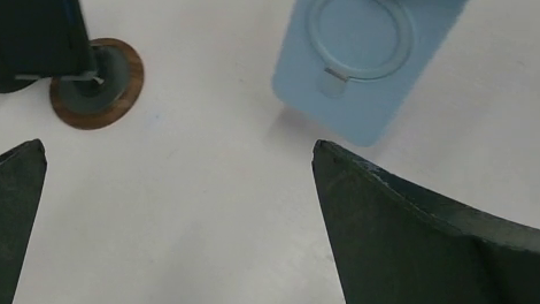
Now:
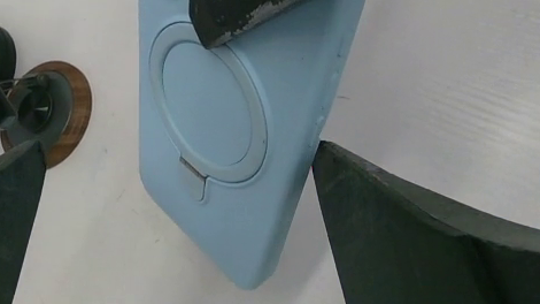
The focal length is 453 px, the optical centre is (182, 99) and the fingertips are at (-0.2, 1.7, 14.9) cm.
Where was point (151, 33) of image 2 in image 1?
out of view
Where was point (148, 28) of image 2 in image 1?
out of view
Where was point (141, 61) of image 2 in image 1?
[297, 6]
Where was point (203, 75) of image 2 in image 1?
[362, 16]
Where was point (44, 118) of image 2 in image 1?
[99, 84]
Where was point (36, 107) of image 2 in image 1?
[93, 75]
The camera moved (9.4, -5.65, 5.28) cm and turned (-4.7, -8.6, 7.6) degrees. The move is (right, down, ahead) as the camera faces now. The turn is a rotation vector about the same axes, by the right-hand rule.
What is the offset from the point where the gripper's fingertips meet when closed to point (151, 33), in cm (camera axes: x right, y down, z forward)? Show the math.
Match in image 1: out of view, so can't triangulate
Estimated depth ≈ 15.3 cm
Right of the camera = (x − centre x) × depth ÷ focal length = (151 − 182) × 15.3 ÷ 453 = -1.0 cm
Down from the camera = (y − centre y) × depth ÷ focal length = (33 − 99) × 15.3 ÷ 453 = -2.2 cm
From the fingertips = (right, down, depth) − fingertips = (-1.0, -2.2, 15.3) − (-0.2, 1.7, 14.9) = (-0.8, -3.9, 0.4) cm
Is that point where the fingertips would close? no
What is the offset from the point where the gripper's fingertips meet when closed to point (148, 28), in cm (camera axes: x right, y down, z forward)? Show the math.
Match in image 1: out of view, so can't triangulate
Estimated depth ≈ 15.3 cm
Right of the camera = (x − centre x) × depth ÷ focal length = (148 − 182) × 15.3 ÷ 453 = -1.1 cm
Down from the camera = (y − centre y) × depth ÷ focal length = (28 − 99) × 15.3 ÷ 453 = -2.4 cm
From the fingertips = (right, down, depth) − fingertips = (-1.1, -2.4, 15.3) − (-0.2, 1.7, 14.9) = (-0.9, -4.1, 0.4) cm
Is that point where the fingertips would close? no
